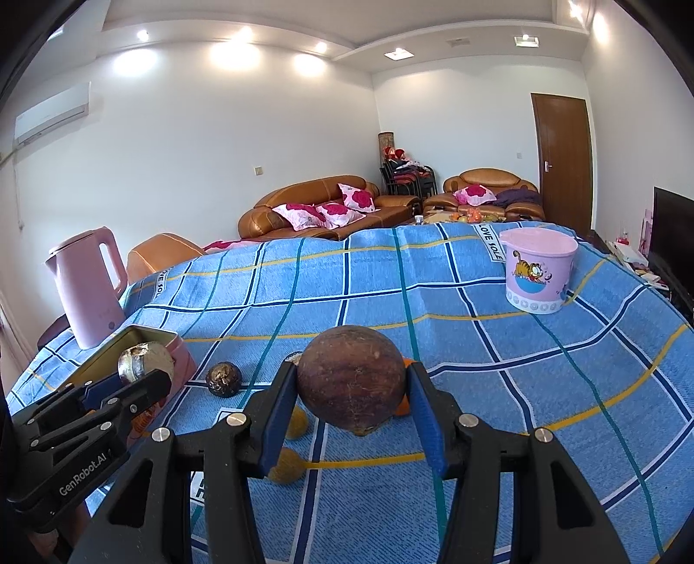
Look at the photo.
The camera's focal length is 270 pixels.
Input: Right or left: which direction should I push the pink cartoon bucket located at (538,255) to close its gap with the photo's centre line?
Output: left
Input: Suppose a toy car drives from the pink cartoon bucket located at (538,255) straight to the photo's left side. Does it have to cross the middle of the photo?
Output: yes
